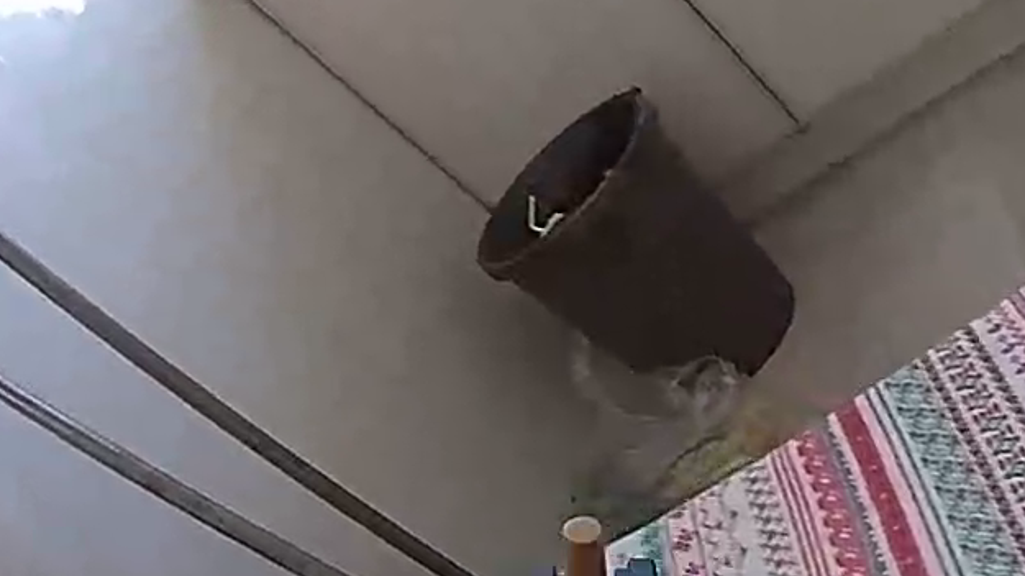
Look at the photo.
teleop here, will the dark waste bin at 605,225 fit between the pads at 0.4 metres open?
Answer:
Yes
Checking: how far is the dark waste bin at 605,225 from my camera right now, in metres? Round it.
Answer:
1.01
